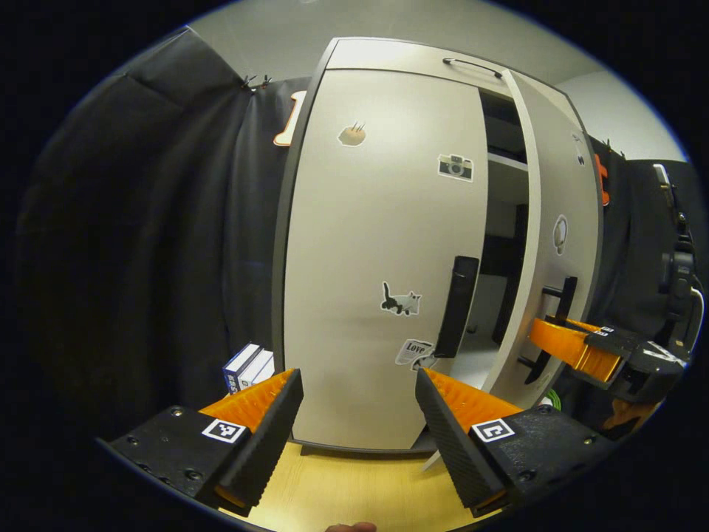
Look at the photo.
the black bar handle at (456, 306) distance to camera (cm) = 23.7
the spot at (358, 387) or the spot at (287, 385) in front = spot at (287, 385)
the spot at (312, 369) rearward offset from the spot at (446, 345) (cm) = 5.0
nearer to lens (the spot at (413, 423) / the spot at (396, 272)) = spot at (396, 272)
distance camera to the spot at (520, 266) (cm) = 48.9
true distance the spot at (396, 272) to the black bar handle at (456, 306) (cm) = 8.1
